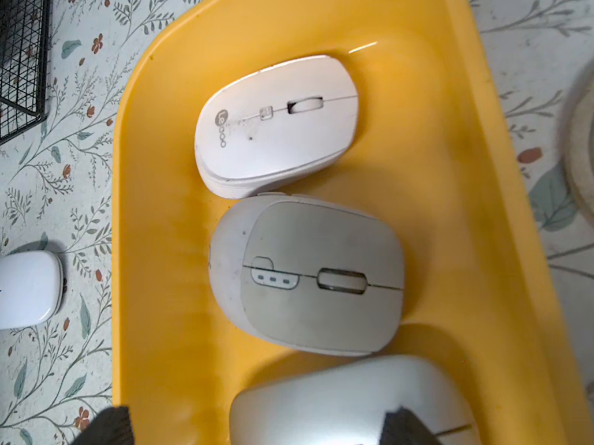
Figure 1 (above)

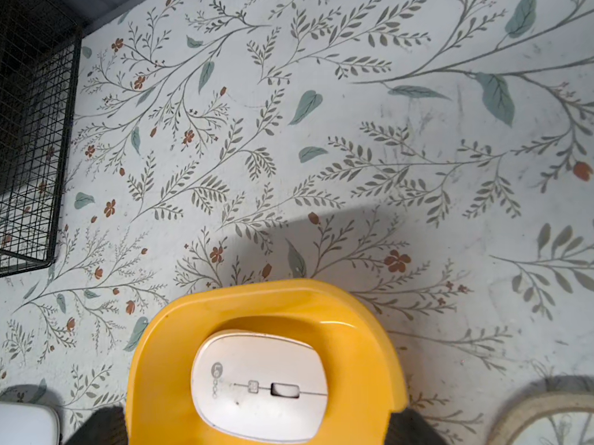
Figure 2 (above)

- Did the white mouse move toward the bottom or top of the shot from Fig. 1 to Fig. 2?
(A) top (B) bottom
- (B)
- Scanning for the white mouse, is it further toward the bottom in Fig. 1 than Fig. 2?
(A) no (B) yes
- (A)
